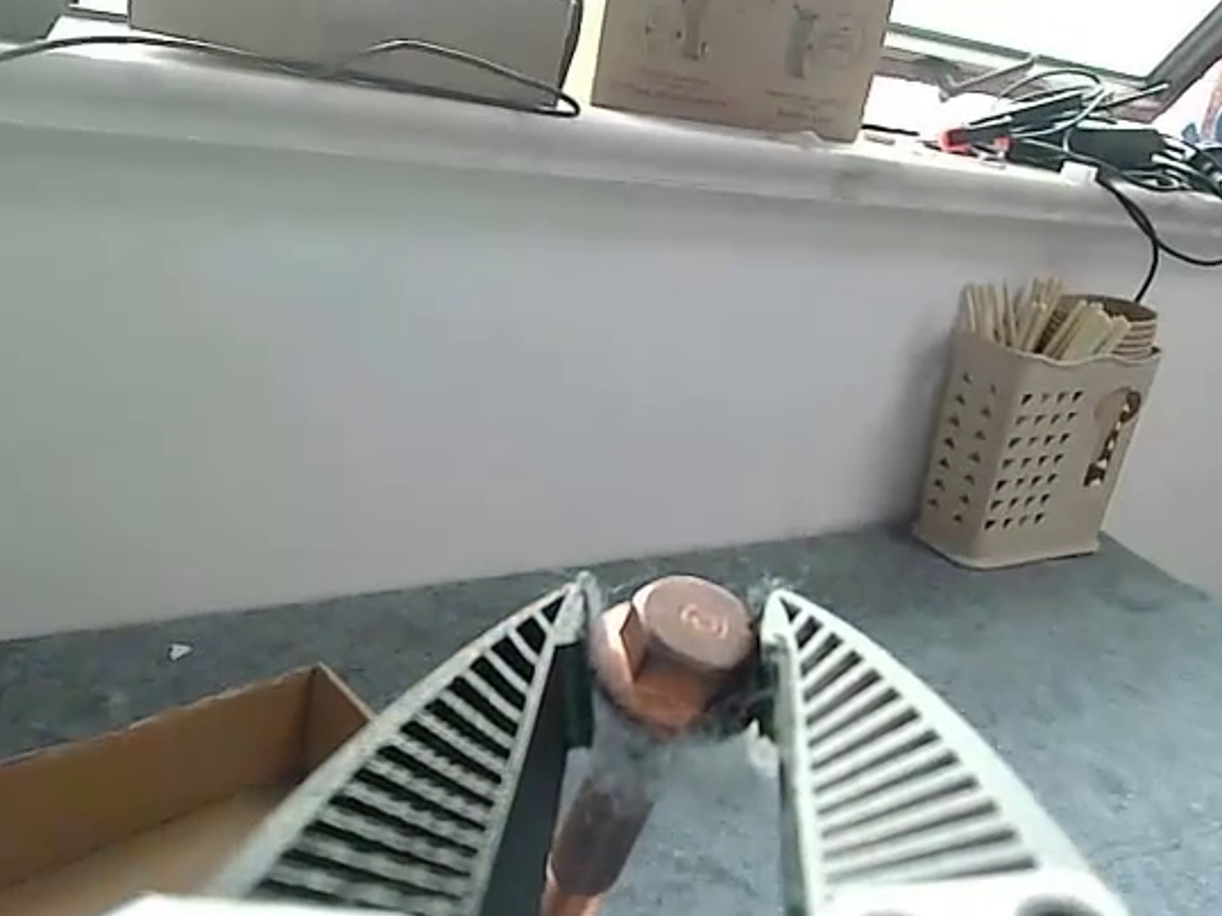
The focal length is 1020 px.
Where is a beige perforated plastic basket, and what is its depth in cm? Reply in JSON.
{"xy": [1032, 461], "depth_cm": 70.8}
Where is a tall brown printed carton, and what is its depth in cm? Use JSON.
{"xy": [751, 17], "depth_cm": 58.2}
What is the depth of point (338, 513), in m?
0.54
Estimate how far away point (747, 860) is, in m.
0.42
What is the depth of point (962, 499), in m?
0.72
